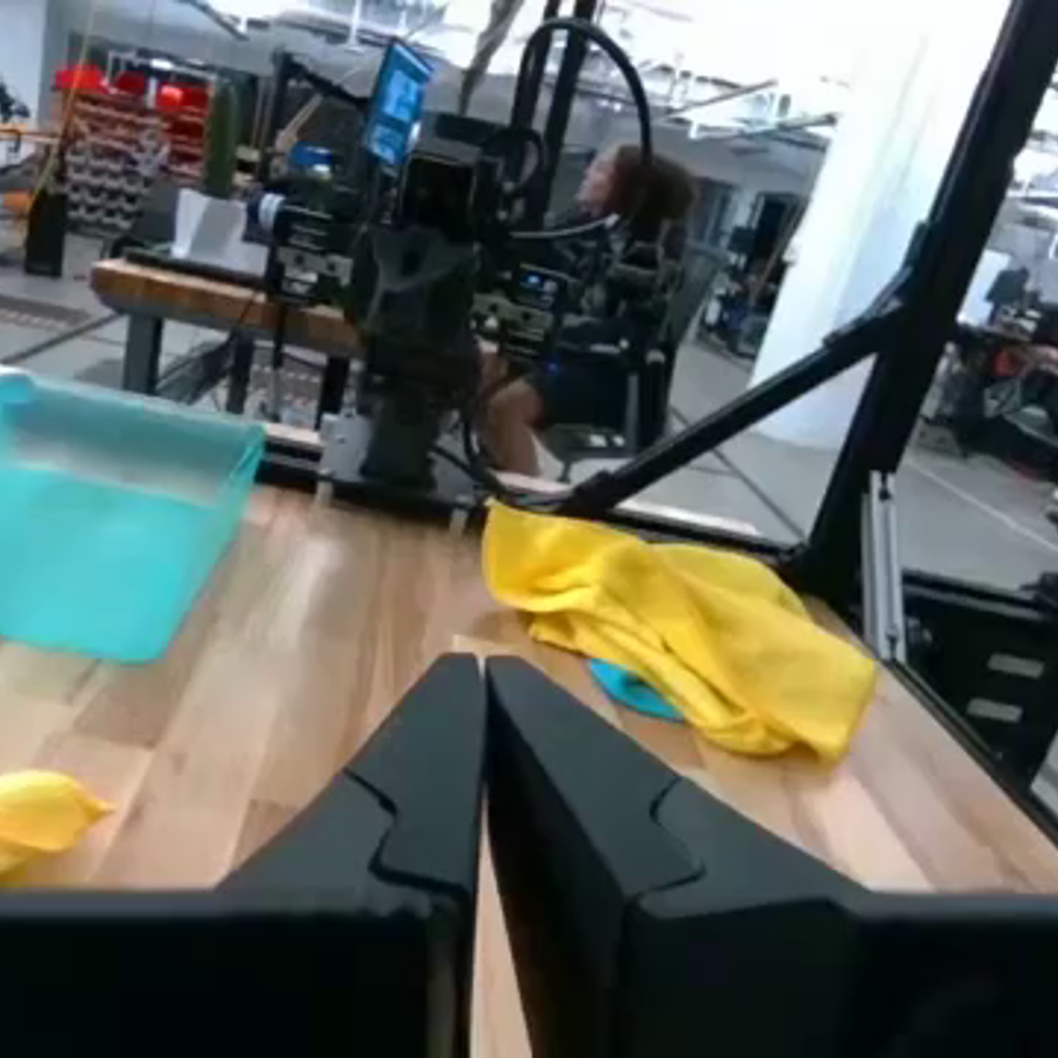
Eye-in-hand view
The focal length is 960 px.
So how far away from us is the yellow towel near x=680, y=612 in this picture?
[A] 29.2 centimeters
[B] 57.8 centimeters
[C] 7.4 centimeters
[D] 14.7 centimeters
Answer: B
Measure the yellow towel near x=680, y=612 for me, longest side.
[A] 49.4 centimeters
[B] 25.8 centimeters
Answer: B
